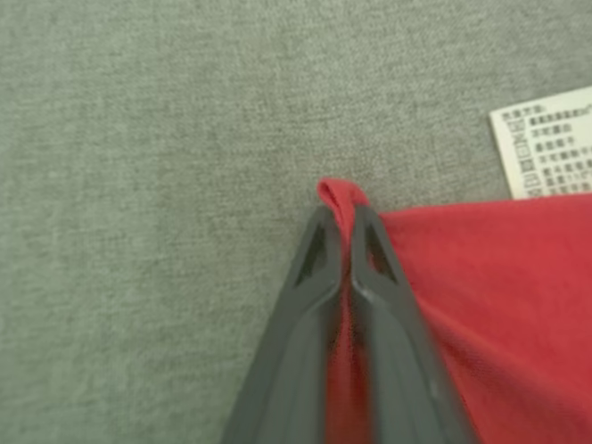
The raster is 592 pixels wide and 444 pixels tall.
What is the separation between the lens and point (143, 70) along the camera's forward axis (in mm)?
103

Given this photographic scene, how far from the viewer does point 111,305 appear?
85 millimetres

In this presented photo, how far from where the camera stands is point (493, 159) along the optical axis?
93 millimetres

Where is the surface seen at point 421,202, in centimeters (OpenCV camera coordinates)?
(2.8, -0.4, 9.3)

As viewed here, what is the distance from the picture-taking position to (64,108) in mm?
101

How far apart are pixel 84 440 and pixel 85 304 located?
24 millimetres

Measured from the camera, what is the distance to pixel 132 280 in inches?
3.39

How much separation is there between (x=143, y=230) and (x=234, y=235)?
18 millimetres

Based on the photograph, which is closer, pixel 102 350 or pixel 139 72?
pixel 102 350

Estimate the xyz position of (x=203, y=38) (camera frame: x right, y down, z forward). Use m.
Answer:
(-0.022, -0.045, 0.105)

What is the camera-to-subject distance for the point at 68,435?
7.8cm

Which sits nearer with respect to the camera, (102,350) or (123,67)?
(102,350)

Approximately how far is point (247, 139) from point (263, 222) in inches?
0.76

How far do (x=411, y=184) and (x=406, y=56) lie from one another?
1.25 inches

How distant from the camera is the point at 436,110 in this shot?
96 millimetres

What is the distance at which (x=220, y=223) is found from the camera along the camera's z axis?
8.9 centimetres

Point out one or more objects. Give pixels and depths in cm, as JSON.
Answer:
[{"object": "care label", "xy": [564, 141], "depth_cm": 9.3}]
